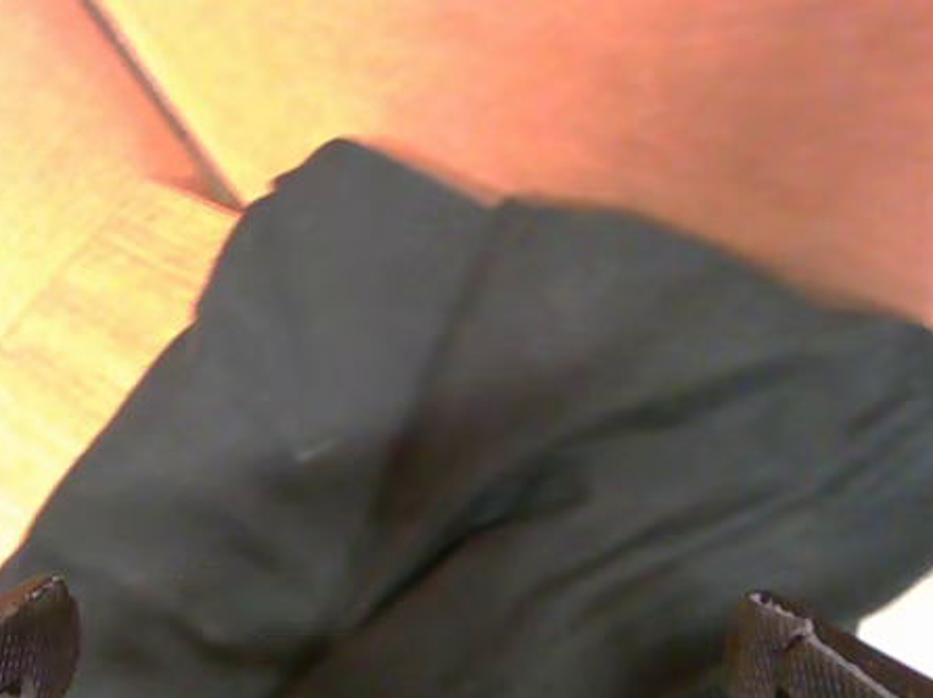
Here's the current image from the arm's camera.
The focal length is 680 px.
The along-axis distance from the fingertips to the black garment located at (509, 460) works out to 0.05 m.
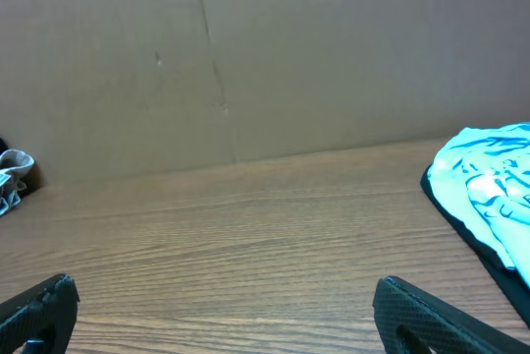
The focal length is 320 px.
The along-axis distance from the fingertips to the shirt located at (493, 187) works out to 0.26 m.
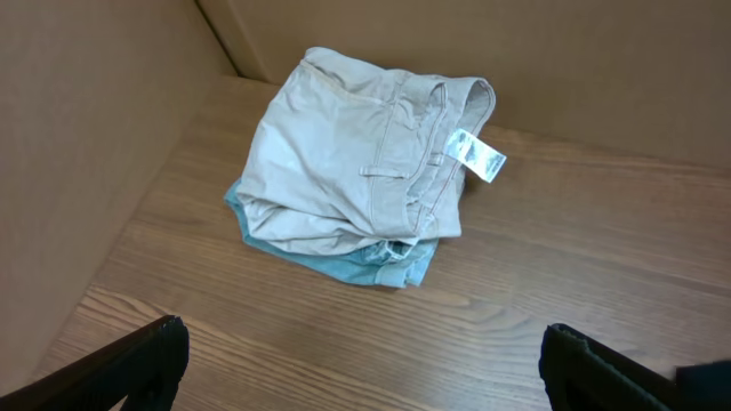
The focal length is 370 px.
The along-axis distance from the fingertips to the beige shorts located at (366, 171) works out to 0.32 m.
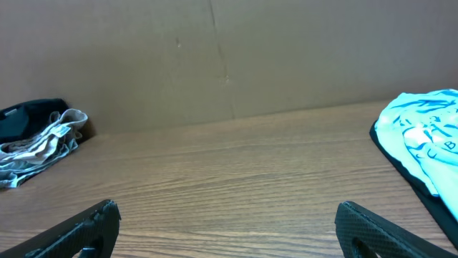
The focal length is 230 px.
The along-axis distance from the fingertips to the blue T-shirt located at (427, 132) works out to 0.27 m.
